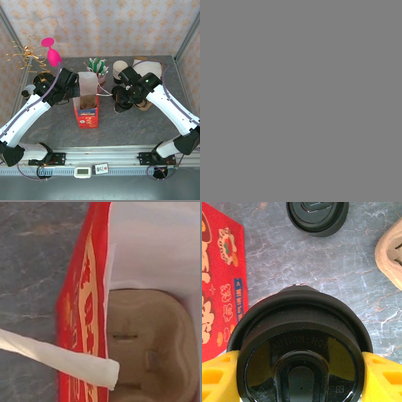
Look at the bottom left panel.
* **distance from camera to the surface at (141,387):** 0.281 m
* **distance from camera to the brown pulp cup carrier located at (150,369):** 0.282 m
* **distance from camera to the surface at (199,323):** 0.263 m
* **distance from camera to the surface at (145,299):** 0.279 m
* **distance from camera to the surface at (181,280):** 0.257 m
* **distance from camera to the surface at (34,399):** 0.334 m
